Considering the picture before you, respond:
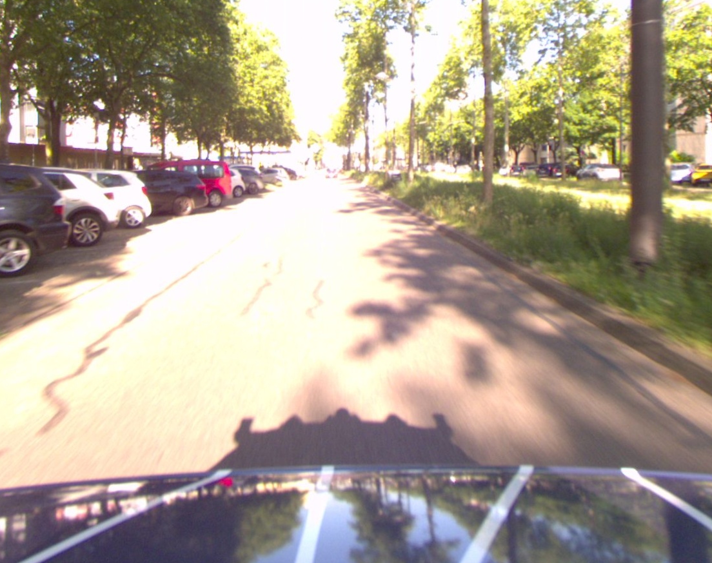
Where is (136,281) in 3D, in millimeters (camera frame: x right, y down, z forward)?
(-3348, -23, 8872)

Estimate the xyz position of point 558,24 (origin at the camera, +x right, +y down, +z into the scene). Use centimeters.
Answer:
(1325, -1672, 3669)

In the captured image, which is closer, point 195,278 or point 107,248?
point 195,278

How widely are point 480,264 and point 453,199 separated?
6944 millimetres

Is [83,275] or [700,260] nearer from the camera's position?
[700,260]

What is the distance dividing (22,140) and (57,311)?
6169 cm

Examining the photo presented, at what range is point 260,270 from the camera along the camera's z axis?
9.54 metres

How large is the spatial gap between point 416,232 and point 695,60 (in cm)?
3783

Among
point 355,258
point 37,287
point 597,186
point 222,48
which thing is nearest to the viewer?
point 37,287

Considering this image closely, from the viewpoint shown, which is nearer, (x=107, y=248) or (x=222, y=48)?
(x=107, y=248)

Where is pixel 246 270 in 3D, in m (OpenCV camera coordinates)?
(-1.78, -0.20, 9.50)

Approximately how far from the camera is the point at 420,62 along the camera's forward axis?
81.7 feet

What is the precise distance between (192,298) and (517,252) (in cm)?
464

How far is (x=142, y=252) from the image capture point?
11.6 meters

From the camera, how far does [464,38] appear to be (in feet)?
162

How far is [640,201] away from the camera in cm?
618

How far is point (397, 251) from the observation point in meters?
11.3

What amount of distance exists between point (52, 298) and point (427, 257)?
19.7 ft

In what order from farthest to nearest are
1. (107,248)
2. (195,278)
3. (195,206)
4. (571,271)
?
1. (195,206)
2. (107,248)
3. (195,278)
4. (571,271)

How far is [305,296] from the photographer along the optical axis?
765cm

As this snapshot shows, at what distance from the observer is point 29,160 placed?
55202 millimetres

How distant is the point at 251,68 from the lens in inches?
2012

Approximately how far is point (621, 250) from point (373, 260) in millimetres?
3929
